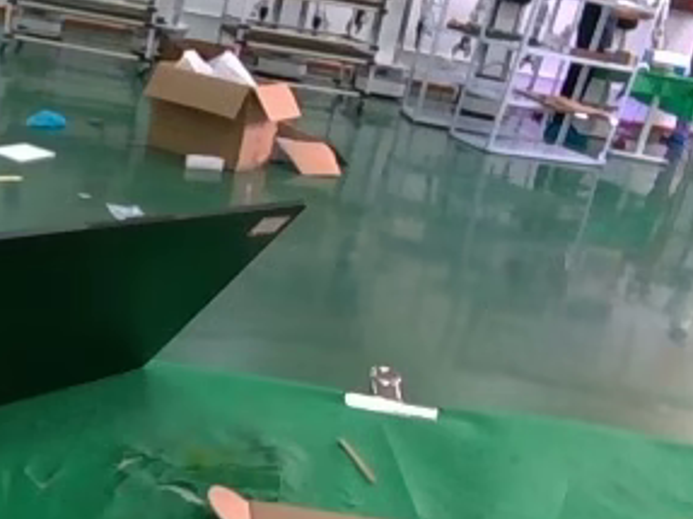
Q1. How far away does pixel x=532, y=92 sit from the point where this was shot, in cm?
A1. Approx. 549.6 cm

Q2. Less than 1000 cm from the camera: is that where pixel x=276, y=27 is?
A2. Yes

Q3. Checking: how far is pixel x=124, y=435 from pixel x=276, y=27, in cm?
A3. Approx. 508.9 cm

